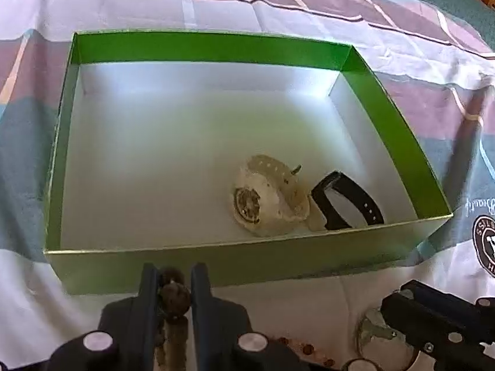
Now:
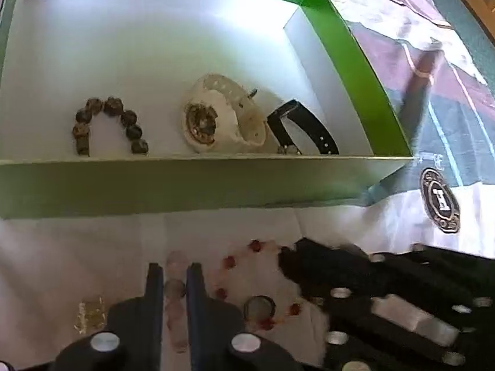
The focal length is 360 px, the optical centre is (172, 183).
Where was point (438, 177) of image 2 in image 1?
[491, 223]
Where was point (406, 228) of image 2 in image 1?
[456, 281]
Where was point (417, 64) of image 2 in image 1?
[466, 107]
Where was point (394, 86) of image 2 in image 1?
[443, 135]
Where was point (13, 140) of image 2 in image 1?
[76, 229]
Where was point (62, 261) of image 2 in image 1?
hidden
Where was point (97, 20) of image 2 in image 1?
[151, 108]
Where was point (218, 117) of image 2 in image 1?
[261, 199]
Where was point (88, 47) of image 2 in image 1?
[144, 136]
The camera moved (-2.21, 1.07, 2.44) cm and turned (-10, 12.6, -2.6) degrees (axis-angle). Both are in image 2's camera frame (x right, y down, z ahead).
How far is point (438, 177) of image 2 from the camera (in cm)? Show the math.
Match in image 1: (491, 223)
Lens distortion: too large to triangulate
Estimated depth ≈ 34.0 cm
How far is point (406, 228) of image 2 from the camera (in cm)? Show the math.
Match in image 1: (456, 281)
Lens distortion: too large to triangulate
Estimated depth ≈ 28.7 cm
